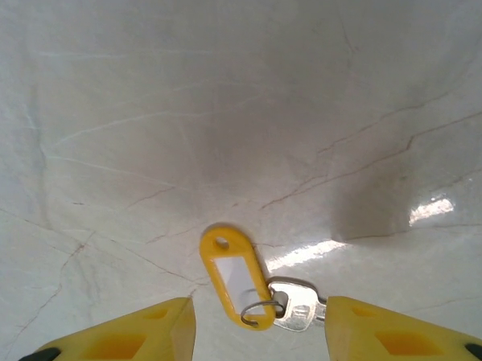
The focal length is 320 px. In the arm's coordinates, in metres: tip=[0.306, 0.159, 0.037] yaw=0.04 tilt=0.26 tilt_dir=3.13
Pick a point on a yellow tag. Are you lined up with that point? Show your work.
Yellow tag: pixel (228, 255)
Where the gripper would land: (277, 258)
Error right in the image ≈ -0.018 m
Error up in the image ≈ -0.001 m
Image right, in the arm's axes = (cos(yaw), sin(yaw)) = (cos(0.04), sin(0.04)) = (0.999, 0.040)
Image up, in the arm's axes = (-sin(yaw), cos(yaw)) = (-0.040, 0.999)
Move = error right · image right + error up · image up = -0.018 · (0.999, 0.040) + (-0.001) · (-0.040, 0.999) = (-0.018, -0.002) m
New position = tip + move = (0.306, 0.159) + (-0.018, -0.002) = (0.288, 0.157) m
Distance to move = √((-0.018)² + (-0.002)²) = 0.018 m
Lined up (within 0.02 m)? 0.018 < 0.02, so yes
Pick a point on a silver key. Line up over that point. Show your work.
Silver key: pixel (304, 305)
Where the gripper would land: (277, 258)
Error right in the image ≈ 0.011 m
Error up in the image ≈ -0.021 m
Image right, in the arm's axes = (cos(yaw), sin(yaw)) = (cos(0.04), sin(0.04)) = (0.999, 0.040)
Image up, in the arm's axes = (-sin(yaw), cos(yaw)) = (-0.040, 0.999)
Move = error right · image right + error up · image up = 0.011 · (0.999, 0.040) + (-0.021) · (-0.040, 0.999) = (0.012, -0.021) m
New position = tip + move = (0.306, 0.159) + (0.012, -0.021) = (0.318, 0.138) m
Distance to move = √(0.012² + (-0.021)²) = 0.024 m
Already lined up (within 0.02 m)? 0.024 ≥ 0.02, so no
